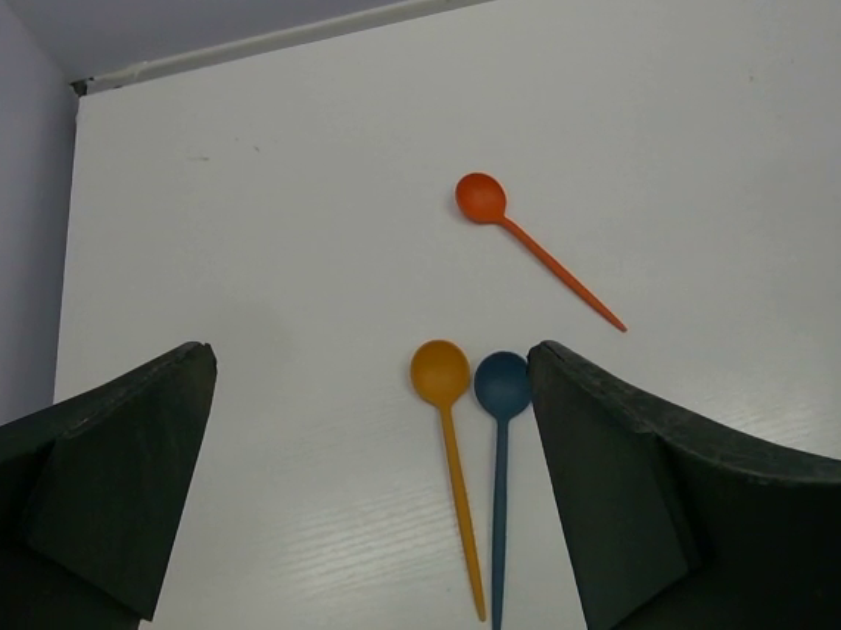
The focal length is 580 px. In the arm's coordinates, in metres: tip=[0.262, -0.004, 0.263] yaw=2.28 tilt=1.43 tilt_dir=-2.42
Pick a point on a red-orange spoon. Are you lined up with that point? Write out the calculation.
Red-orange spoon: pixel (535, 249)
Going straight down, the gripper lands at: (427, 516)
Gap right in the image ≈ 0.094 m
Gap up in the image ≈ 0.194 m
Image right, in the arm's axes = (cos(yaw), sin(yaw)) = (cos(2.28), sin(2.28)) = (-0.651, 0.759)
Image up, in the arm's axes = (-sin(yaw), cos(yaw)) = (-0.759, -0.651)
Move = gap right × image right + gap up × image up = 0.094 × (-0.651, 0.759) + 0.194 × (-0.759, -0.651) = (-0.208, -0.055) m
Target = tip + move = (0.262, -0.004) + (-0.208, -0.055) = (0.054, -0.059) m
Distance to move = √((-0.208)² + (-0.055)²) = 0.215 m
Lined up (within 0.02 m)? 0.215 ≥ 0.02, so no
